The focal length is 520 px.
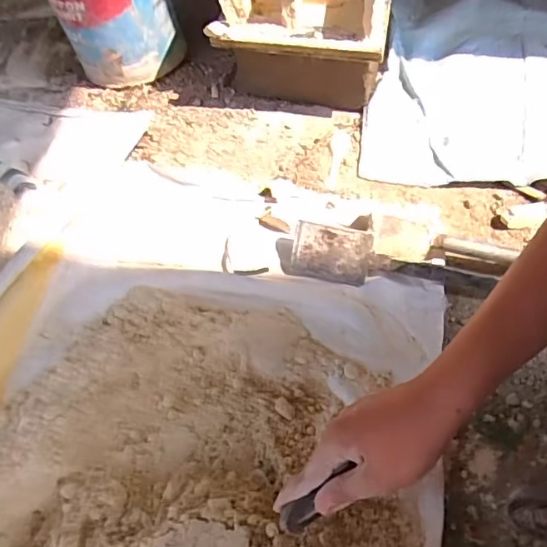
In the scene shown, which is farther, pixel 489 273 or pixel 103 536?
pixel 489 273

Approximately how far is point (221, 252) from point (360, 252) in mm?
178

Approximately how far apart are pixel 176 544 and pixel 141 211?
415mm

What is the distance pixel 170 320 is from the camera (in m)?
0.602

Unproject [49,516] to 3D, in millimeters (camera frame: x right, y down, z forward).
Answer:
(-206, 227, 526)

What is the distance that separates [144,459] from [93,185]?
0.389 meters

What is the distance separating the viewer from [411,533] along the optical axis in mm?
474

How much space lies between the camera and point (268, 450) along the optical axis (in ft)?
1.729

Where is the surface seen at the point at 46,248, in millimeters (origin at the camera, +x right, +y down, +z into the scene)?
(-272, -32, 670)

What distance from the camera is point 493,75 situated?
0.785m

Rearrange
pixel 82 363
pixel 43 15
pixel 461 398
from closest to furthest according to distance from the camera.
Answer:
pixel 461 398 < pixel 82 363 < pixel 43 15

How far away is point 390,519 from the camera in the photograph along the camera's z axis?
48.3 centimetres

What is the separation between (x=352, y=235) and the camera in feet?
1.991

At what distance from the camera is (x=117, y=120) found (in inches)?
32.16

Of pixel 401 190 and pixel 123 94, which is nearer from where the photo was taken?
pixel 401 190

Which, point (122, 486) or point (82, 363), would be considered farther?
point (82, 363)

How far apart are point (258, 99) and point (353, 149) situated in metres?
0.181

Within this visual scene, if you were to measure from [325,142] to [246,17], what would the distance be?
203 mm

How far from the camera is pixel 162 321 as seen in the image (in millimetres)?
605

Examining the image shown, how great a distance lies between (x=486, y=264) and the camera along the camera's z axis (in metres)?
0.614

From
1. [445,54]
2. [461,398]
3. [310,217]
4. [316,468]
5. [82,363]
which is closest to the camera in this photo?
[461,398]

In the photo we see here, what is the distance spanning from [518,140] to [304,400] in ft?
1.605

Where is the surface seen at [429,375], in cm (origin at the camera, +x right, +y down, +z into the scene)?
(11.9, 7.8, 38.7)
